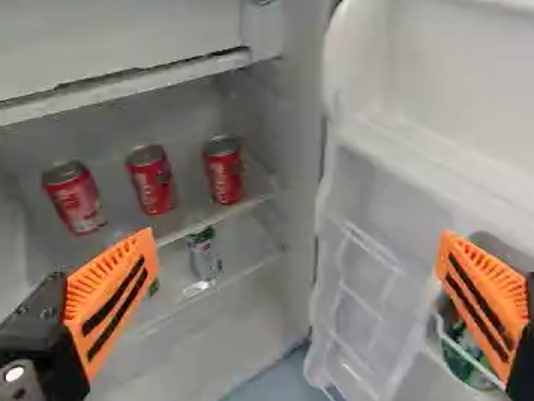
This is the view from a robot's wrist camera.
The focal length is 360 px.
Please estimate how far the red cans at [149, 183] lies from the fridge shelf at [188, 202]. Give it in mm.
roughly 102 millimetres
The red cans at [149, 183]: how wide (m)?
I'd estimate 0.054 metres.
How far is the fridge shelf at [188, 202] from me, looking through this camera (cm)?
The depth is 61.7 centimetres.
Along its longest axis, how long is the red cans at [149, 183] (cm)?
About 11.1 centimetres.
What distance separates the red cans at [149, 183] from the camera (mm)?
The depth is 526 millimetres.
